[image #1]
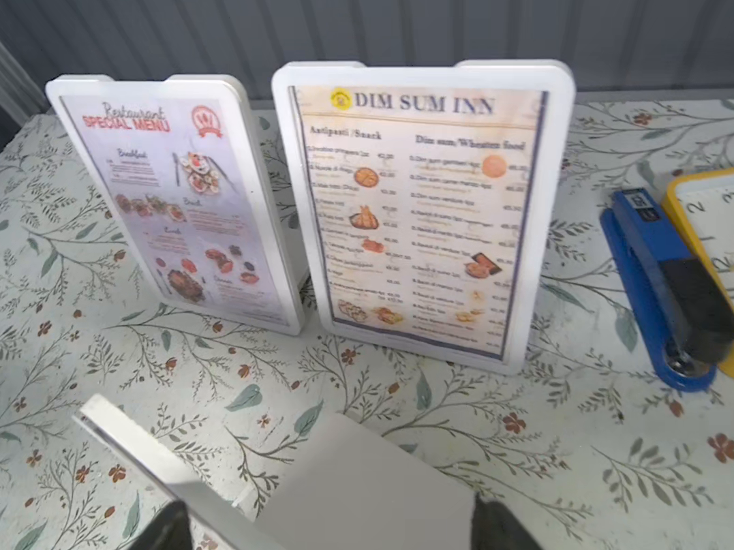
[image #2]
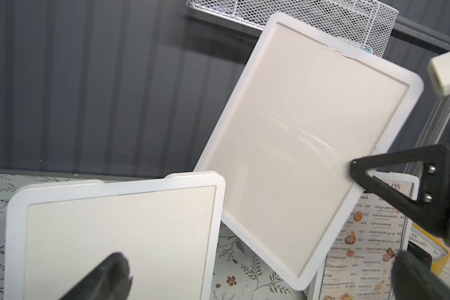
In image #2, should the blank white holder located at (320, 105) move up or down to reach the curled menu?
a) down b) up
a
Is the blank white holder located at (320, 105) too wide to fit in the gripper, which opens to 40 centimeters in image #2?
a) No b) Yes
a
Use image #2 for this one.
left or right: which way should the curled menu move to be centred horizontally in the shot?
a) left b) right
a
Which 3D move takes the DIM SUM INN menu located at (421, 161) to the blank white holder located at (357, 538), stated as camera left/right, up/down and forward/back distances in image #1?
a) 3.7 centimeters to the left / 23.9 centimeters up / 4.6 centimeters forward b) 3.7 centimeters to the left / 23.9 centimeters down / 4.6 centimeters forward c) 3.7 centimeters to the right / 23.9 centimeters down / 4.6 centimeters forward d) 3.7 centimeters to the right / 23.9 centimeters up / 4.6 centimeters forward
b
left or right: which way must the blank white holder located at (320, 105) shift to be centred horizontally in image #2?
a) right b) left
b
